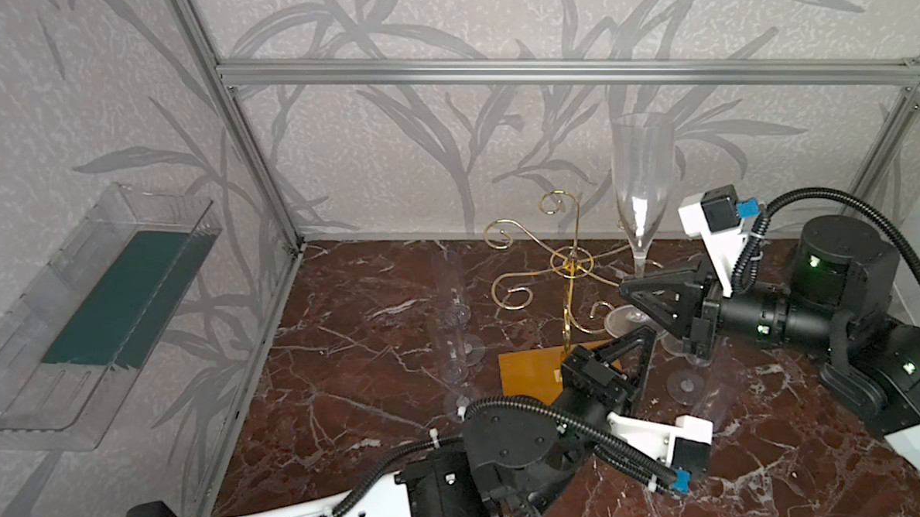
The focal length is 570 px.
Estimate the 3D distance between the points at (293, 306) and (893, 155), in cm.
119.6
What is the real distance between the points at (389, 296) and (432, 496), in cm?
72.5
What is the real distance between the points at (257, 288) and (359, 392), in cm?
34.3
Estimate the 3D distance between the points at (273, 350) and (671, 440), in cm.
83.3
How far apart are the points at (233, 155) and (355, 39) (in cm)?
33.1
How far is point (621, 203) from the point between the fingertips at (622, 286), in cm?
9.2
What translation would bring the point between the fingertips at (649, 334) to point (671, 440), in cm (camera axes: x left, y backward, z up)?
-0.3, 8.2, -8.4
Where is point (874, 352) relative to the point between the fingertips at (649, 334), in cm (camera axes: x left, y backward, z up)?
-15.4, 12.1, -0.4
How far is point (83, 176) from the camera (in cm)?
71.6
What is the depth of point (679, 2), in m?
0.907
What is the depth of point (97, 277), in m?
0.732
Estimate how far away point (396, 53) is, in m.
0.969
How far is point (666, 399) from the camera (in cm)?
99.0
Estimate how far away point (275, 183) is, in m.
1.141
